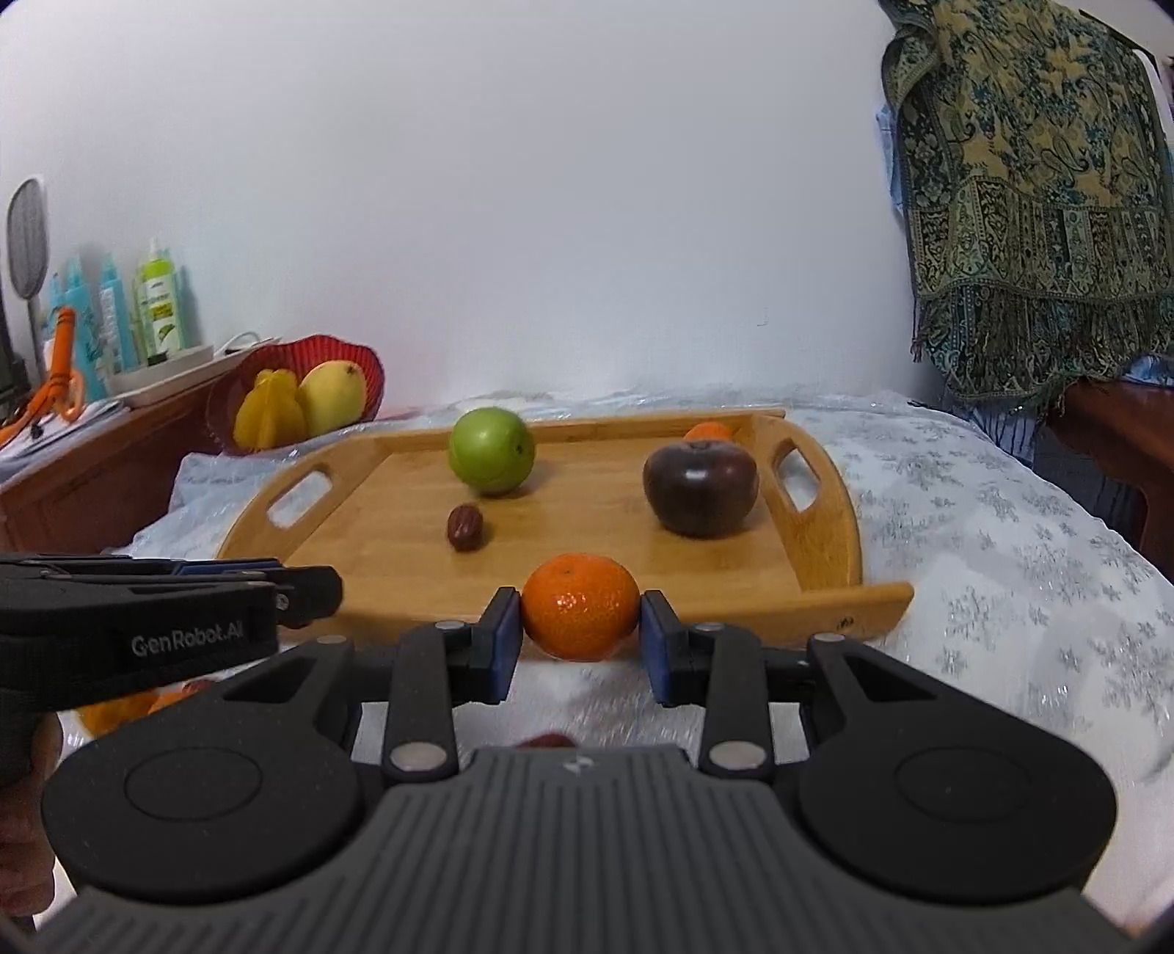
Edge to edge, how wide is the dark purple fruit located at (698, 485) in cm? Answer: 6.2 cm
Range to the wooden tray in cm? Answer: 25.6 cm
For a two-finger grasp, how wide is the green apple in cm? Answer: 5.8 cm
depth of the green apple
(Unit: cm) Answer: 34.7 cm
